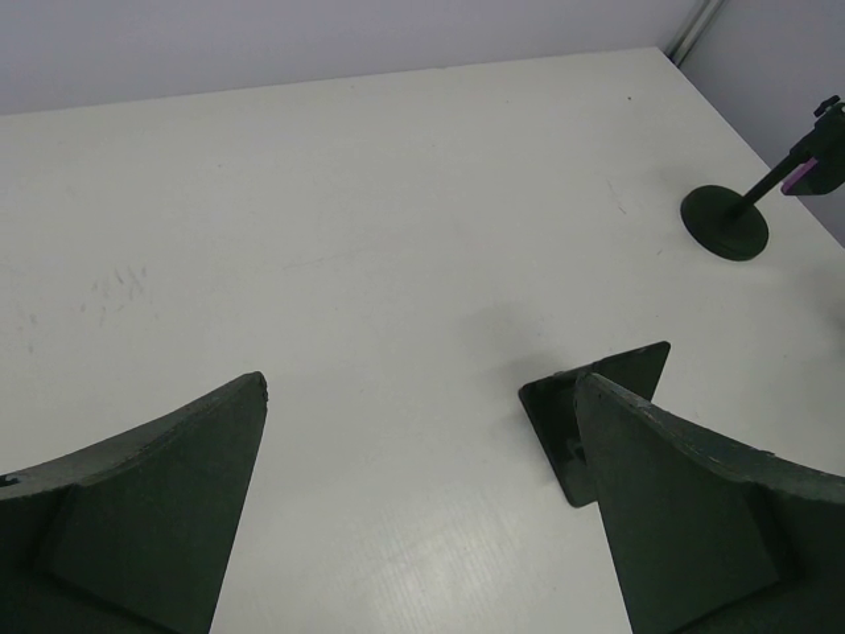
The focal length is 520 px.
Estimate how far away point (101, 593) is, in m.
0.08
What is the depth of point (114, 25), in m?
0.49
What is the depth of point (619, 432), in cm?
11.8
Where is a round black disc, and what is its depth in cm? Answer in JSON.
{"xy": [737, 238], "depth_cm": 62.4}
